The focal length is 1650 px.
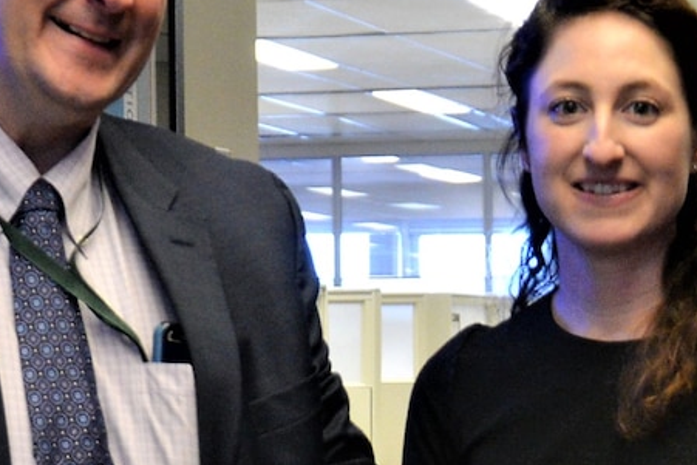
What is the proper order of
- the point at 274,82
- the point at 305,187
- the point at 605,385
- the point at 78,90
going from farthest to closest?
the point at 305,187
the point at 274,82
the point at 605,385
the point at 78,90

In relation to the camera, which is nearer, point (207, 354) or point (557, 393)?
point (207, 354)

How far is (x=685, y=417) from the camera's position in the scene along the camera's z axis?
1.44m

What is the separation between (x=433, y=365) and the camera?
1597 mm

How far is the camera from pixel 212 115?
3338 millimetres

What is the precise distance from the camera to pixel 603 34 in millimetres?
1511

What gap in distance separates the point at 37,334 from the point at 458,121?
498 inches

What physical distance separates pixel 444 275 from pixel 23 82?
14.3 metres

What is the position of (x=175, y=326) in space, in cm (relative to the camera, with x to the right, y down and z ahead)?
(-12, 7, 116)

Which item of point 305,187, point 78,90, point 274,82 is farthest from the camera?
point 305,187

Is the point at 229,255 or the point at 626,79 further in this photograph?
the point at 626,79

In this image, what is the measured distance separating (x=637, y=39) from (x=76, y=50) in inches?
22.8

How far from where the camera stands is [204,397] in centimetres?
114

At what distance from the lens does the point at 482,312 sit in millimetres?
6723

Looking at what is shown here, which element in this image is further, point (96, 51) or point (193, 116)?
point (193, 116)

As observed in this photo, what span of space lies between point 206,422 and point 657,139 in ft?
1.80

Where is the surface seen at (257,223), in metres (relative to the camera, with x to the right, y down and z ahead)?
(-0.07, -0.01, 1.29)

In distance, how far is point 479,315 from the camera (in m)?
6.76

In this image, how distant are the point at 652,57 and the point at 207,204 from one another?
48 cm

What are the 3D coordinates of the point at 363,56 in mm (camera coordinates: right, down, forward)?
(99, -1121, 10614)

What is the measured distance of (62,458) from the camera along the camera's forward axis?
108 cm

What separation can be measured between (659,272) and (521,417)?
0.20 meters

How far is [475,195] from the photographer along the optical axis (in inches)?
596
